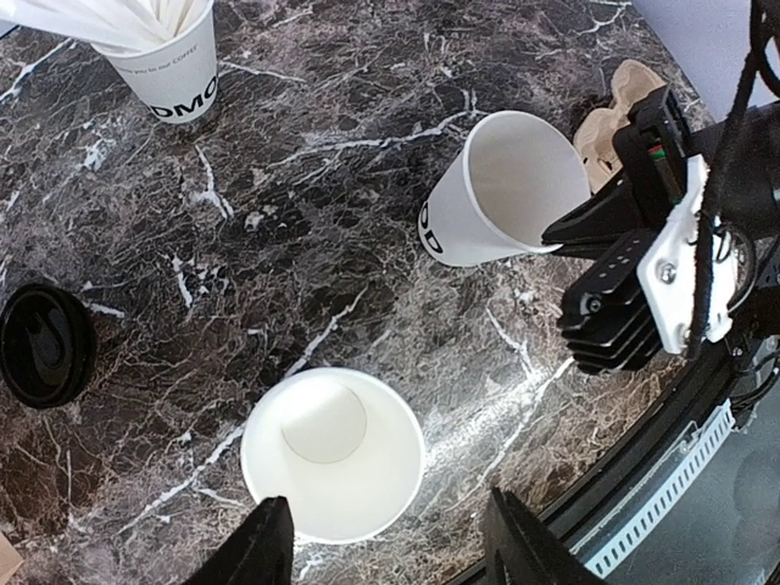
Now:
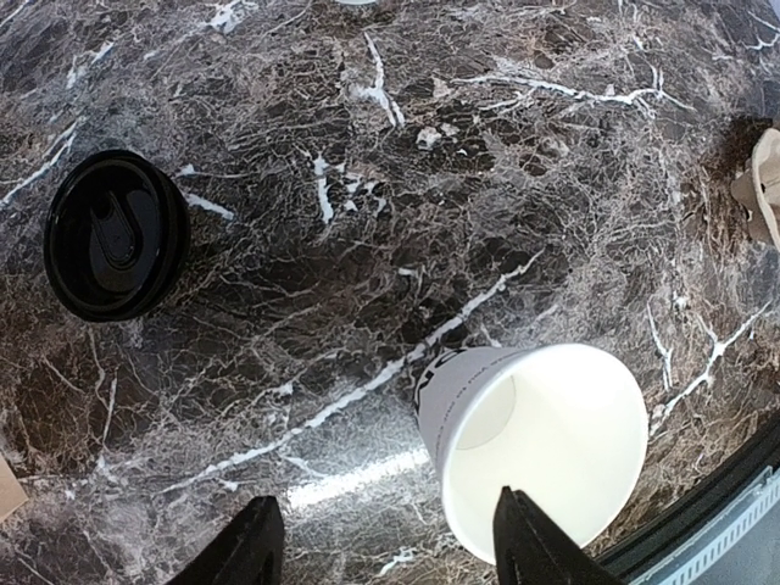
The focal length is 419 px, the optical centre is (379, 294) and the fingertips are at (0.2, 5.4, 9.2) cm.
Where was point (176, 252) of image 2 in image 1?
[84, 349]
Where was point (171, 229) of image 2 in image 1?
[76, 333]
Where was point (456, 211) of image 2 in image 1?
[284, 274]
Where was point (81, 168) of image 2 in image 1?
[12, 300]
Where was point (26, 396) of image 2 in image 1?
[8, 476]
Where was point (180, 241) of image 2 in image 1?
[87, 340]
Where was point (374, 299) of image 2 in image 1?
[234, 357]
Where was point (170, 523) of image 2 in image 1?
[129, 558]
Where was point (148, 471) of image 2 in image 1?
[105, 518]
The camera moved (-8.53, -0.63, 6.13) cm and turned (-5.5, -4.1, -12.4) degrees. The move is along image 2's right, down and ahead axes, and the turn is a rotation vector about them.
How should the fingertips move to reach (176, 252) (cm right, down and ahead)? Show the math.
In image 1: (84, 349)
Lens distortion: too large to triangulate
Estimated depth ≈ 19.0 cm
Right of the camera ≈ -10.1 cm
Down from the camera ≈ -2.1 cm
From the fingertips = (right, down, depth) - fingertips = (-10.1, -2.1, 19.0) - (0.2, 5.4, 9.2) = (-10.3, -7.5, 9.8) cm
Between the fingers? no
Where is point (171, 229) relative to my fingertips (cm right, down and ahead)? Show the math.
In image 1: (76, 333)
Lens distortion: too large to triangulate
Estimated depth ≈ 18.3 cm
Right of the camera ≈ -10.0 cm
Down from the camera ≈ -3.1 cm
From the fingertips = (right, down, depth) - fingertips = (-10.0, -3.1, 18.3) - (0.2, 5.4, 9.2) = (-10.2, -8.5, 9.1) cm
Between the fingers? no
